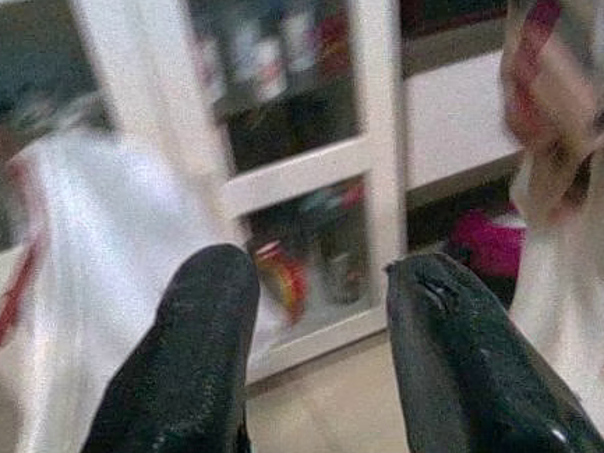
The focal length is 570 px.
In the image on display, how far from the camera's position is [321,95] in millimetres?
914

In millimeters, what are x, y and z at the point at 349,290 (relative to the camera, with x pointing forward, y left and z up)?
(1118, -92, -127)

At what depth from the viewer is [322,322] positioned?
1.10 metres

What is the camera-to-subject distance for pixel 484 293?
0.08 metres

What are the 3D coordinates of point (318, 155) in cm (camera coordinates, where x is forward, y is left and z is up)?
(87.5, -2.5, 10.9)

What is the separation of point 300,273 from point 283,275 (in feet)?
0.21

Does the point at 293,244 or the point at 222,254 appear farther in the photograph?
the point at 293,244

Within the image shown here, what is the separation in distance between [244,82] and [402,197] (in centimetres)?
33.5

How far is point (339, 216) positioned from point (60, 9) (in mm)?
557

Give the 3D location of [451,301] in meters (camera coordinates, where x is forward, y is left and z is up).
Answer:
(0.078, -0.020, -0.010)

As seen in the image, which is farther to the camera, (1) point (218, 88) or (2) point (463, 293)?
(1) point (218, 88)

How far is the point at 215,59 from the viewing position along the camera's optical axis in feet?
2.73

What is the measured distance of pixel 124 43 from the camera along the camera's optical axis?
2.249 ft

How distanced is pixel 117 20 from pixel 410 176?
53.3 centimetres

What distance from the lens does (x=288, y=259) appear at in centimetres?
103.7

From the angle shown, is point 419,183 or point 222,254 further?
point 419,183

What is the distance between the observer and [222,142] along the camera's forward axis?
0.83 meters

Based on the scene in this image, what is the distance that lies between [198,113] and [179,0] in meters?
0.15

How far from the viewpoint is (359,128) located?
0.89 metres

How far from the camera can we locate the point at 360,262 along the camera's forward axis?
1076 mm
